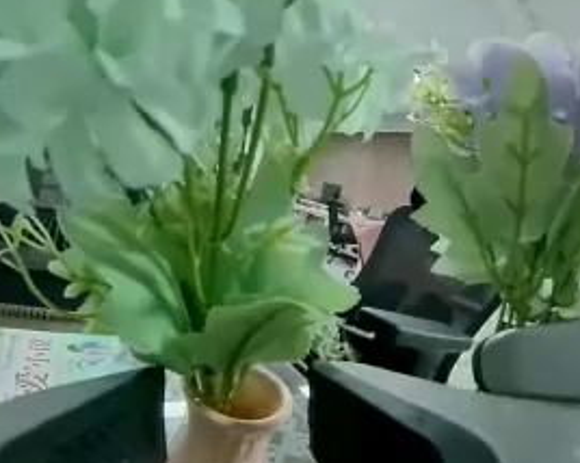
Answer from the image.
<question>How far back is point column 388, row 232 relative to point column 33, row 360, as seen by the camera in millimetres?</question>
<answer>855</answer>
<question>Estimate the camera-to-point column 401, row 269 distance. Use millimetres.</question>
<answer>1007</answer>
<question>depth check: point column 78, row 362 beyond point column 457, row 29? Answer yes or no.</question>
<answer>no</answer>
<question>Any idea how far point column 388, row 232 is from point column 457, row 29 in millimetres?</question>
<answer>2557</answer>
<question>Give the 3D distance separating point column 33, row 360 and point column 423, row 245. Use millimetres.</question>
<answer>995</answer>
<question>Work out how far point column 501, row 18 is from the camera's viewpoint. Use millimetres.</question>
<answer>2277</answer>
